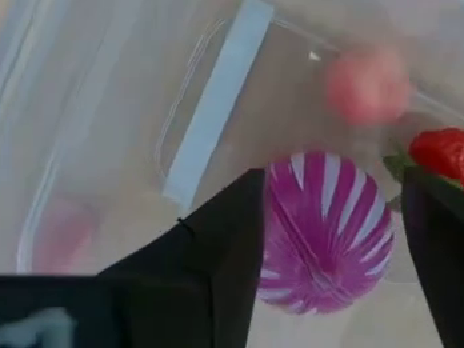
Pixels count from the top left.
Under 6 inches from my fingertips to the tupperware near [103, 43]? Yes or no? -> yes
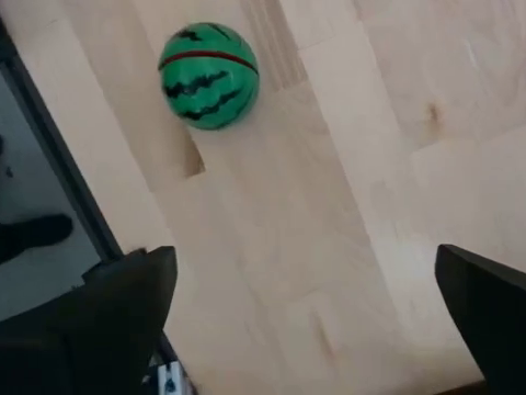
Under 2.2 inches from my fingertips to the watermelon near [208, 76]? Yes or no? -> no
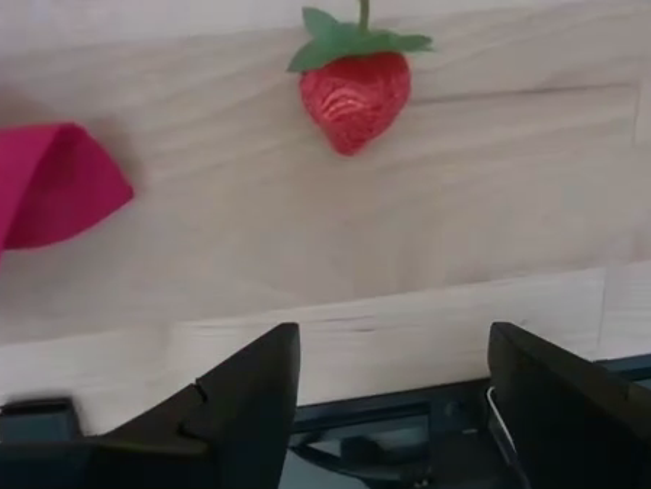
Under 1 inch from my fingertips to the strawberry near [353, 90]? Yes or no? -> no
